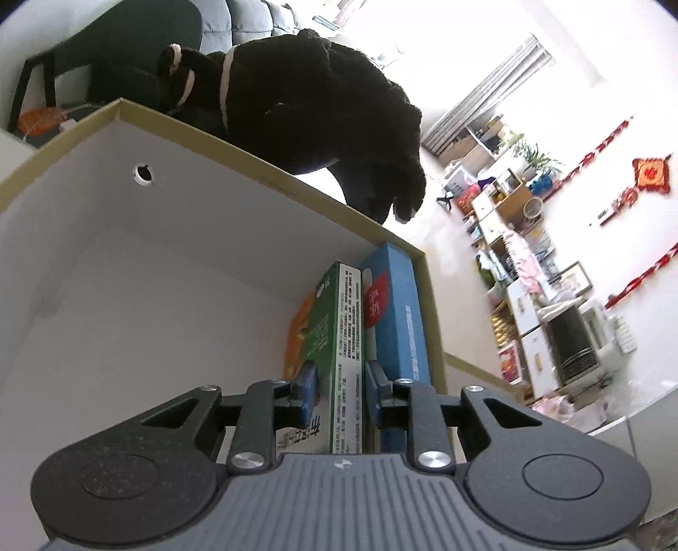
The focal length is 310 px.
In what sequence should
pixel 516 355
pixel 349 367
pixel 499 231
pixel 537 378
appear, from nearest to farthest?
pixel 349 367
pixel 537 378
pixel 516 355
pixel 499 231

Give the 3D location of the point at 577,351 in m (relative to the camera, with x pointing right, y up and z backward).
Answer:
(1.276, -0.312, -1.365)

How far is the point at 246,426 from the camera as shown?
0.069 m

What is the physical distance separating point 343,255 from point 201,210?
0.284ft

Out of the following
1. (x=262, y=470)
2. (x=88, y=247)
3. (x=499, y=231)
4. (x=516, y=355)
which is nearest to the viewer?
(x=262, y=470)

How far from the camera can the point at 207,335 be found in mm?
182

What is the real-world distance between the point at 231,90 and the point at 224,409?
642 millimetres

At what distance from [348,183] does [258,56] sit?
358 mm

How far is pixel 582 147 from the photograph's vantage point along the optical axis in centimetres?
208.4

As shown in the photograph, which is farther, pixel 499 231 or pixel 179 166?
pixel 499 231

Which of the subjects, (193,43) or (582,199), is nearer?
(193,43)

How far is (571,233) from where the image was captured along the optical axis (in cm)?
201.1

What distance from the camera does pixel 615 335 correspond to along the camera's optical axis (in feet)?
3.915

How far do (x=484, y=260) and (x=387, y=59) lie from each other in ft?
8.256

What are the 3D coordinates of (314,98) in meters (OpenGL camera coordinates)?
(-0.058, 0.392, -0.552)

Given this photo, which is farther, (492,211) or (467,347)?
(492,211)

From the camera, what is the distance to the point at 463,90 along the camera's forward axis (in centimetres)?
322.9

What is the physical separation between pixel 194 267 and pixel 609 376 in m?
1.937

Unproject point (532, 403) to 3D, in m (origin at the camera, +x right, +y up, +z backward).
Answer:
(1.098, -0.638, -1.531)

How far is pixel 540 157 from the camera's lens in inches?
92.76

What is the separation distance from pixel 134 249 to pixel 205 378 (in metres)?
0.098

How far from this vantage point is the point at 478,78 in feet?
10.065

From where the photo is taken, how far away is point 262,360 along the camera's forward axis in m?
0.196
